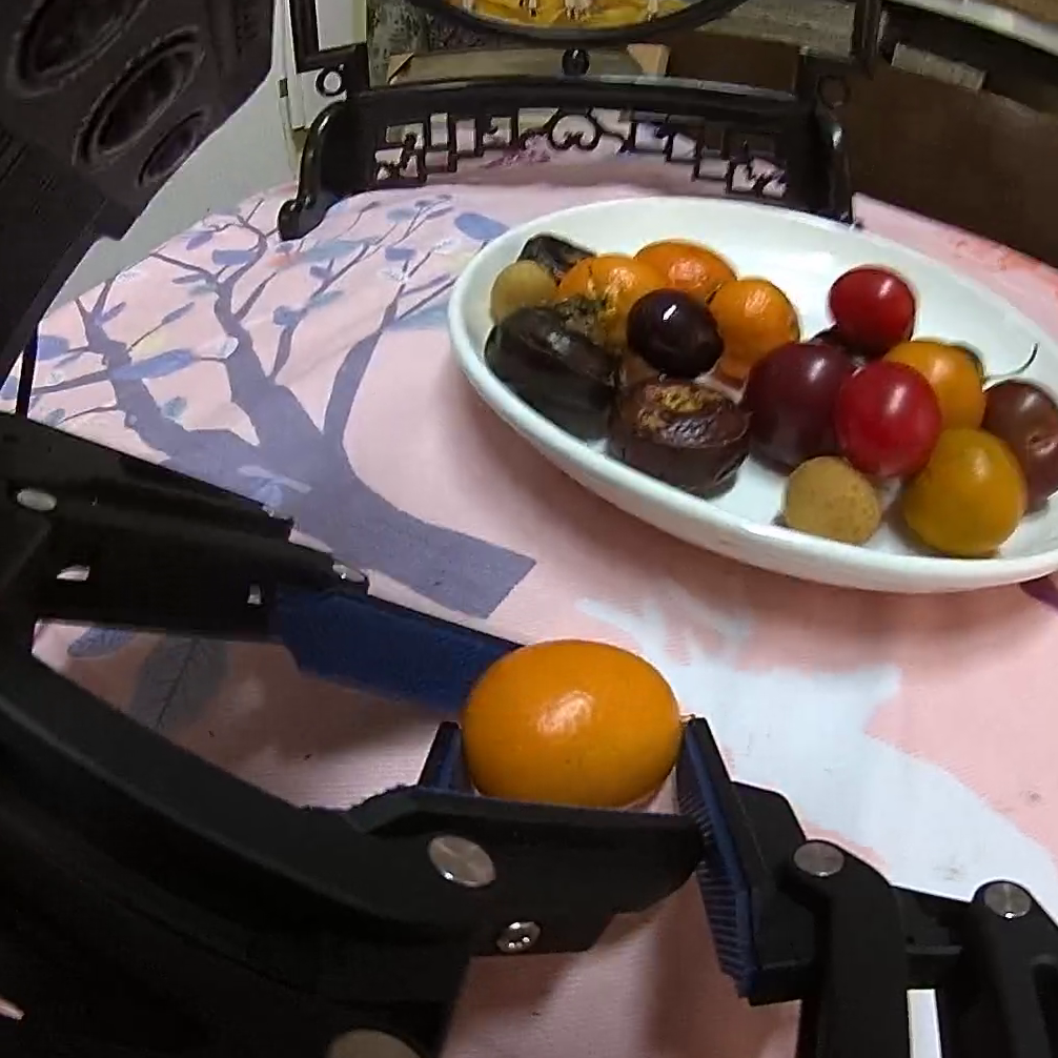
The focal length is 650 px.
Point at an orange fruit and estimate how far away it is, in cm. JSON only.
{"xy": [577, 725], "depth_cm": 10.6}
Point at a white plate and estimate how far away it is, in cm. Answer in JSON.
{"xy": [799, 250], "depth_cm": 28.5}
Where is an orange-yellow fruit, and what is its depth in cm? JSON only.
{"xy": [689, 269], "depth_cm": 21.5}
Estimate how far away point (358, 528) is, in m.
0.177
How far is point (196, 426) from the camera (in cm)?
21.3
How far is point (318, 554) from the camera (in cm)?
11.7
